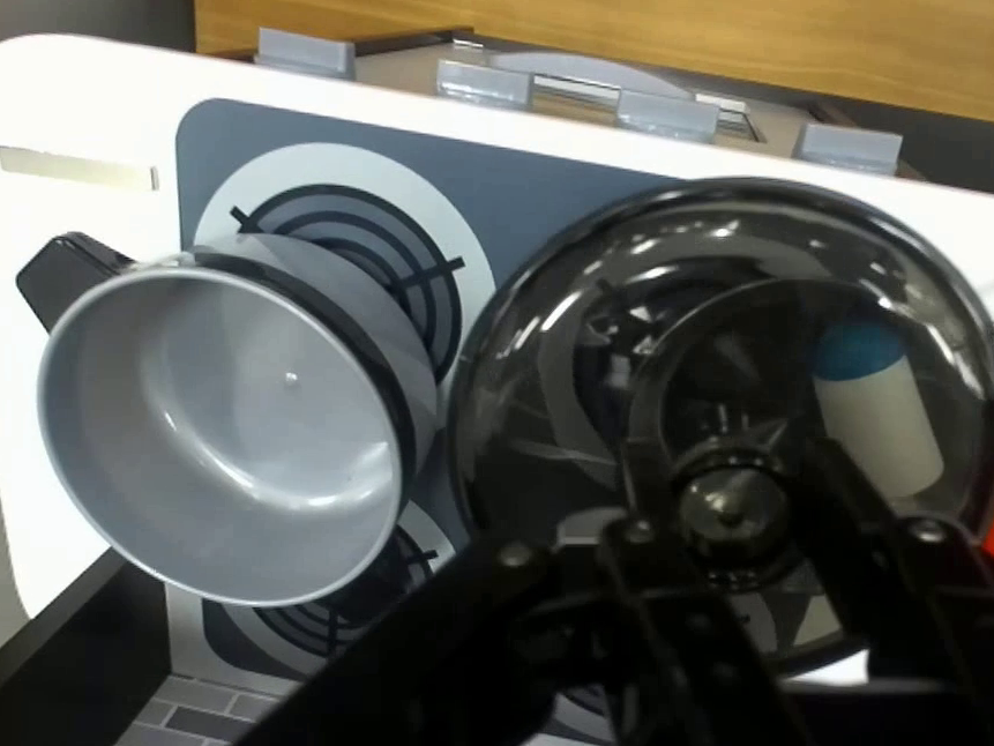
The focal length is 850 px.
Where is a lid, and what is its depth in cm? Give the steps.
Position in the image: (740, 316)
Opposite edges: (500, 291), (988, 510)
Size in pixels = sqrt((988 - 500)^2 + (510 - 291)^2) = 535 px
Real size: about 10.9 cm
Distance from the camera = focal length * real size / size in pixels = 850 * 10.9 / 535 = 17.3 cm
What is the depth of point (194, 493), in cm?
33.2
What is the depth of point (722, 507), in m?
0.16
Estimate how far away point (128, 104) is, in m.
0.29
